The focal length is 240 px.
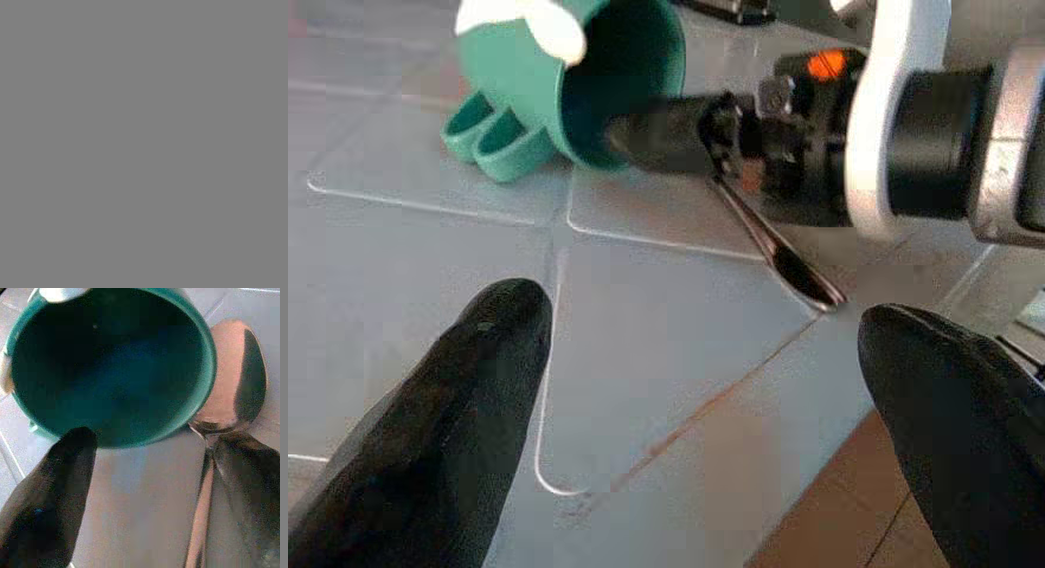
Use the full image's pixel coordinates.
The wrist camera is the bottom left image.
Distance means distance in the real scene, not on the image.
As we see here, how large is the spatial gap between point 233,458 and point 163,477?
3.2 cm

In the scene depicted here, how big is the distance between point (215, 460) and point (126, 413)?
0.049 m

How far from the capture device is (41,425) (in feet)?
0.319

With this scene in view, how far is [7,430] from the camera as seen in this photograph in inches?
6.16

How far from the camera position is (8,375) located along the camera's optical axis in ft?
0.255

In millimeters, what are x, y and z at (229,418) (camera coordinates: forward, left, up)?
(109, -40, 5)

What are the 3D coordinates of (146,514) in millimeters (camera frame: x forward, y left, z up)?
(99, -3, -36)

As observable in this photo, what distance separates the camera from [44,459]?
0.072 meters

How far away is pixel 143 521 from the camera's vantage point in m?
0.098

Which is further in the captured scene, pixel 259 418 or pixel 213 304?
pixel 213 304

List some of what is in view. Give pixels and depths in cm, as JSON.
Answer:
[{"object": "metal spoon", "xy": [234, 393], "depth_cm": 11.2}]

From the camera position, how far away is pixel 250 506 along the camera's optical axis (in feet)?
0.246

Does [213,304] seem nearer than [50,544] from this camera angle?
No

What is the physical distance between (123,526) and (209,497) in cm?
3.7

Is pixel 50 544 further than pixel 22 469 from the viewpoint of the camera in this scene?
No

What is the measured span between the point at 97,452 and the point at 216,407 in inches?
2.48

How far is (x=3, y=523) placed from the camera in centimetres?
5.5

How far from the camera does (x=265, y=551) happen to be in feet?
0.223
